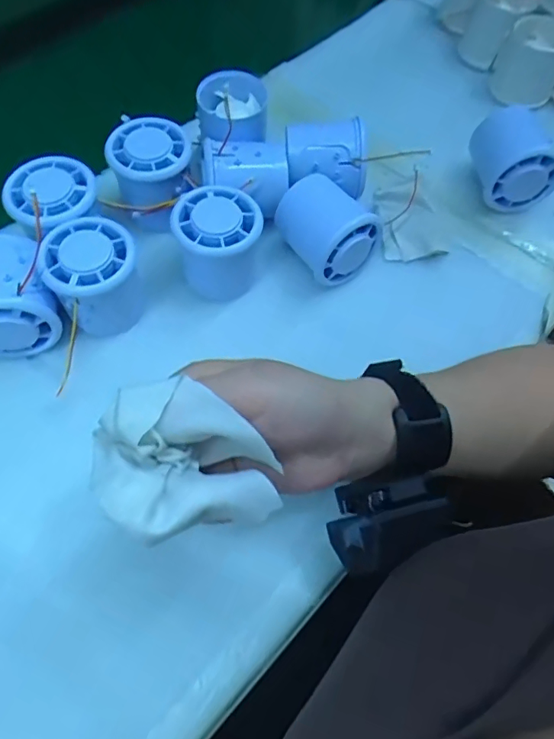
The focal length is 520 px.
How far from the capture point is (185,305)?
0.36 meters

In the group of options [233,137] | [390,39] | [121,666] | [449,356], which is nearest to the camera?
[121,666]

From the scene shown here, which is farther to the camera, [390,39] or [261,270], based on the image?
[390,39]

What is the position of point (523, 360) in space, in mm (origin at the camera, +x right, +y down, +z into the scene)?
(150, -5, 317)

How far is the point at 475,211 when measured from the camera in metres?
0.41

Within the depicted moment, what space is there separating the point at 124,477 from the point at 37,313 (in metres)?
0.16

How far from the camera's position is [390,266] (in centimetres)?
38.4

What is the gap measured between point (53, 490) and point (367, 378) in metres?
0.19

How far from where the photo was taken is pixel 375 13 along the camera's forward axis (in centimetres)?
56.7

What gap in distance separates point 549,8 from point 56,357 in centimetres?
48.4

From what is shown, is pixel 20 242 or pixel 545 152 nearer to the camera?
pixel 20 242

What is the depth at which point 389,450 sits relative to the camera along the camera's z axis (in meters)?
0.24

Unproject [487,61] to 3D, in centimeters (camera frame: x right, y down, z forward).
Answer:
(19.7, -28.7, 48.8)

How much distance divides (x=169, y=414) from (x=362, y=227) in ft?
0.66

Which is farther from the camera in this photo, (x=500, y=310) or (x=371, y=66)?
(x=371, y=66)

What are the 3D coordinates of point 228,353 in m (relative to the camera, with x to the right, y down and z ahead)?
(-0.035, -0.012, 0.372)

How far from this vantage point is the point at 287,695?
16.84 inches

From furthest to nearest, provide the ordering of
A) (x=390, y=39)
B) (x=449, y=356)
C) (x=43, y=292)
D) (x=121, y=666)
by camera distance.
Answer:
(x=390, y=39) → (x=449, y=356) → (x=43, y=292) → (x=121, y=666)

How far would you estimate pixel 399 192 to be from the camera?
397 mm

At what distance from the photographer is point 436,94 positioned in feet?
1.82

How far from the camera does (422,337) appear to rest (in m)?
0.39

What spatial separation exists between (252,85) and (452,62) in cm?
25.4

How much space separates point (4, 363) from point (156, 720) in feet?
0.74
